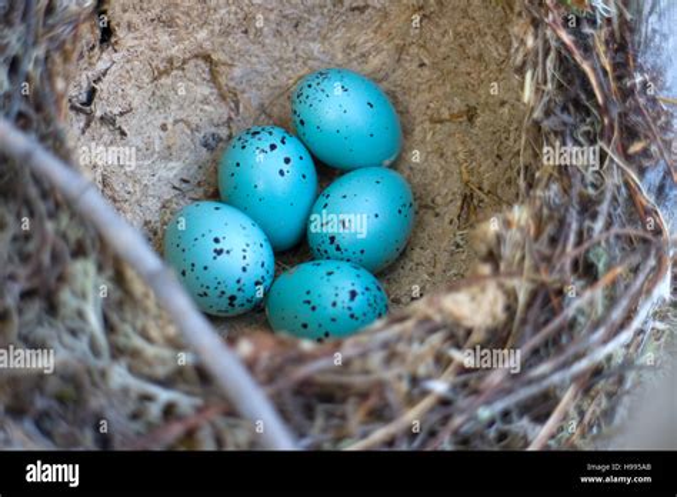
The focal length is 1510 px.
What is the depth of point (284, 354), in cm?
25.5
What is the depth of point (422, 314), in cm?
26.5
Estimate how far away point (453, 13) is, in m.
0.314
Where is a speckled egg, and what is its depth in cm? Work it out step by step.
Pixel: (270, 182)
Opposite edges: (247, 129), (296, 243)
Apparent span = √((296 - 247)² + (243 - 129)²) = 124 px
Actual span ≈ 2.5 cm
Depth = focal length · actual span / apparent span = 1510 · 2.5 / 124 = 30.4 cm
